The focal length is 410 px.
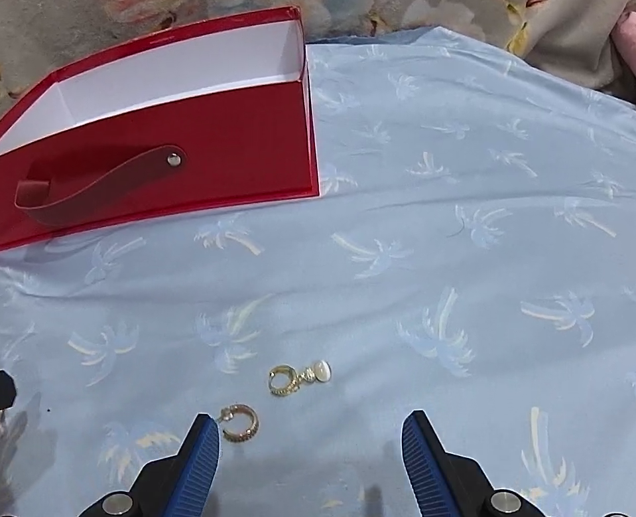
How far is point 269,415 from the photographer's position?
0.559 feet

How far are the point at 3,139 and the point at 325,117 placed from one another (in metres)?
0.350

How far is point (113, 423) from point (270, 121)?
204mm

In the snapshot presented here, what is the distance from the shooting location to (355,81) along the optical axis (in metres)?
0.455

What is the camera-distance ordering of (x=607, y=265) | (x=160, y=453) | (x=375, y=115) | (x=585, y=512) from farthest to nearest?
(x=375, y=115) > (x=607, y=265) > (x=160, y=453) > (x=585, y=512)

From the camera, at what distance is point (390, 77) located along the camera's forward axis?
45.2 cm

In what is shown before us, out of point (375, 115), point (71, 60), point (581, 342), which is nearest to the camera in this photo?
point (581, 342)

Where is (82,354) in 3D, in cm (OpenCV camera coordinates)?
(-13.5, 5.1, 20.4)

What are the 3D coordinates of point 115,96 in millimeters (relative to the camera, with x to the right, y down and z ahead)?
(-257, -219, 460)

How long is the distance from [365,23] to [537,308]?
49.7 centimetres

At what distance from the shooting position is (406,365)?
0.609 feet

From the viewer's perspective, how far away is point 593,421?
0.150 meters

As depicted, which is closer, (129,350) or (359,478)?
(359,478)

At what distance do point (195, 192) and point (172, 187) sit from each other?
1.8 centimetres

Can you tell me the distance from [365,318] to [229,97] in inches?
6.31

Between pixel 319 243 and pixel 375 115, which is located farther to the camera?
pixel 375 115

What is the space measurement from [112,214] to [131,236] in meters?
0.037

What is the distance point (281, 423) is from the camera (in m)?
0.167

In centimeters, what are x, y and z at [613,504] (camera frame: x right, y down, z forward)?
(12.9, 9.8, 11.8)

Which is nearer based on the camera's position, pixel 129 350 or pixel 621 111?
pixel 129 350

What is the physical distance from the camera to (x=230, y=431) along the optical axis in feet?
0.539

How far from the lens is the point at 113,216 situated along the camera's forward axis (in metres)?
0.305

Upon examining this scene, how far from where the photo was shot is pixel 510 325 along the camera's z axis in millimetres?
199
